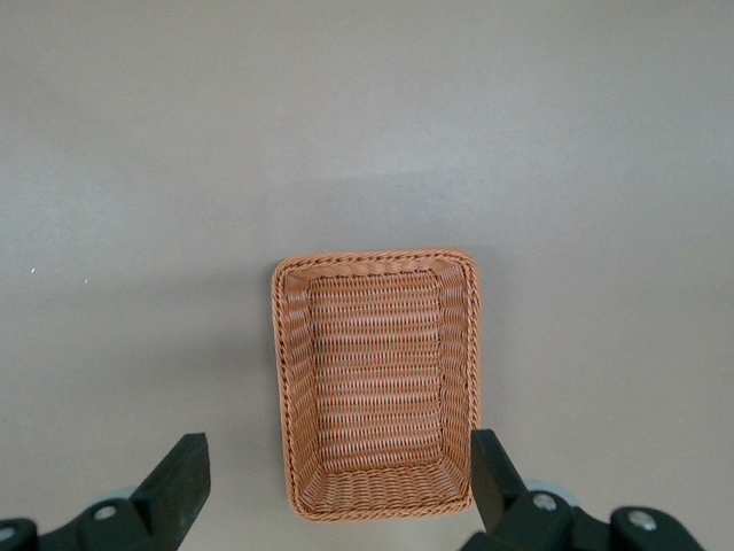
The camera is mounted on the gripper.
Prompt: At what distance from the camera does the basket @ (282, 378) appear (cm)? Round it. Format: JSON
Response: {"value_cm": 53}

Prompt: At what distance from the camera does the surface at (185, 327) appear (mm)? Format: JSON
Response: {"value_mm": 583}

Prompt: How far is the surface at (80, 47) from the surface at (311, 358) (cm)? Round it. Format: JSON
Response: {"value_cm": 48}

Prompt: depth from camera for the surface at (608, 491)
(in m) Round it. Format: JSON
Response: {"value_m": 0.63}

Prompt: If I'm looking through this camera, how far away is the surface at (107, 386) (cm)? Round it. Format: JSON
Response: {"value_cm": 59}

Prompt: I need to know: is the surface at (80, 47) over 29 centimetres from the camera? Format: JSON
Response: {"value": true}

